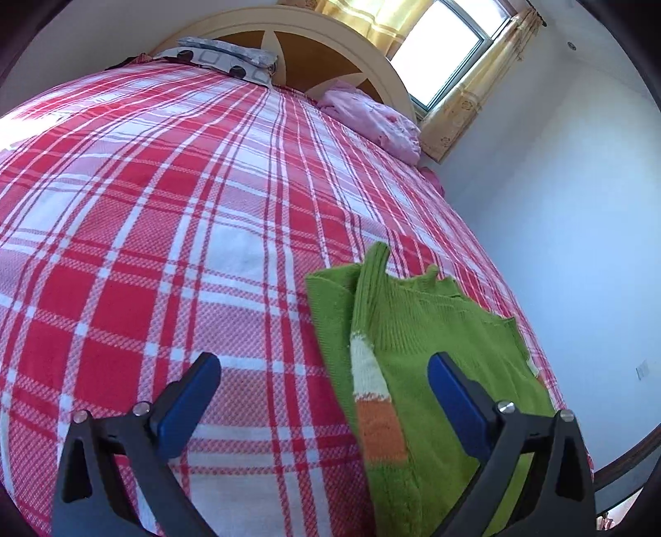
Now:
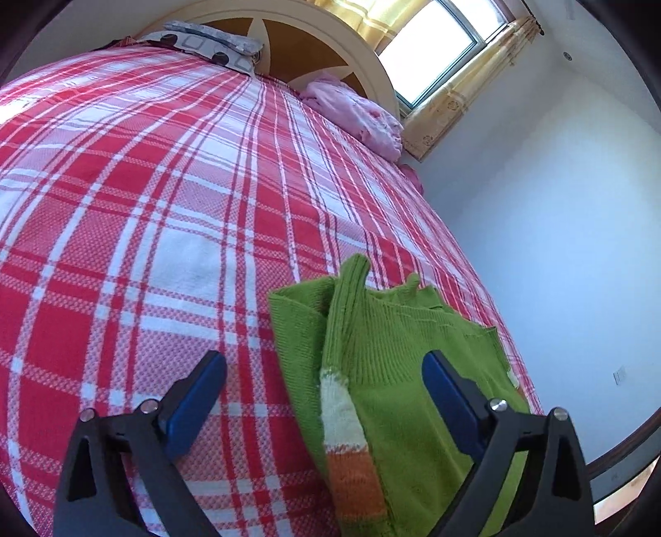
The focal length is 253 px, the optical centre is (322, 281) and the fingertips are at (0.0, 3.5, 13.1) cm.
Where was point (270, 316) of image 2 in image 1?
[307, 295]
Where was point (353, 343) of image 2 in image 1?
[377, 315]
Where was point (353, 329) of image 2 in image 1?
[377, 303]
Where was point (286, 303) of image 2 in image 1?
[321, 281]
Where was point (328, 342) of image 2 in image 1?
[356, 311]
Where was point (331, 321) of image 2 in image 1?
[358, 295]
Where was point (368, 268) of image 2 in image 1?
[388, 255]
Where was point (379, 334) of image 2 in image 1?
[401, 313]
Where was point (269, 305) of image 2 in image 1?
[306, 286]
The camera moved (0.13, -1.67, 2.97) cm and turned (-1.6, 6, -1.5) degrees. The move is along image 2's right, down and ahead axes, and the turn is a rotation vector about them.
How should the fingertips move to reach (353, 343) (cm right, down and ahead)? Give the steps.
Match in image 1: (377, 315)
Lens distortion: small
Without the rotation = (377, 315) rotated by (1.6, -6, 1.5) degrees = (349, 308)
Shift in y = 308 − 343 = -35 px
Pixels from centre = 308 − 281 = 27 px
Depth = (focal length × move down − pixels from centre × move ahead) / shift = (253 × (-1.67) − 27 × 2.97) / (-35) = (-422.51 − 80.19) / (-35) = -502.7 / (-35) = 14.4 cm
Right of the camera = (x − centre x) × depth / focal length = (353 − 322) × 14.4 / 253 = 1.8 cm
Down from the camera = (y − centre y) × depth / focal length = (343 − 281) × 14.4 / 253 = 3.5 cm
From the fingertips = (right, down, depth) − fingertips = (1.8, 3.5, 14.4) − (0.0, 3.5, 13.1) = (1.8, 0.0, 1.3) cm
Between the fingers? maybe
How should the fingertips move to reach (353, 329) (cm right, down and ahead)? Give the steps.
Match in image 1: (377, 303)
Lens distortion: small
Without the rotation = (377, 303) rotated by (1.6, -6, 1.5) degrees = (349, 297)
Shift in y = 297 − 329 = -32 px
Pixels from centre = 297 − 281 = 16 px
Depth = (focal length × move down − pixels from centre × move ahead) / shift = (253 × (-1.67) − 16 × 2.97) / (-32) = (-422.51 − 47.52) / (-32) = -470.03 / (-32) = 14.7 cm
Right of the camera = (x − centre x) × depth / focal length = (353 − 322) × 14.7 / 253 = 1.8 cm
Down from the camera = (y − centre y) × depth / focal length = (329 − 281) × 14.7 / 253 = 2.8 cm
From the fingertips = (right, down, depth) − fingertips = (1.8, 2.8, 14.7) − (0.0, 3.5, 13.1) = (1.8, -0.7, 1.6) cm
Between the fingers? no
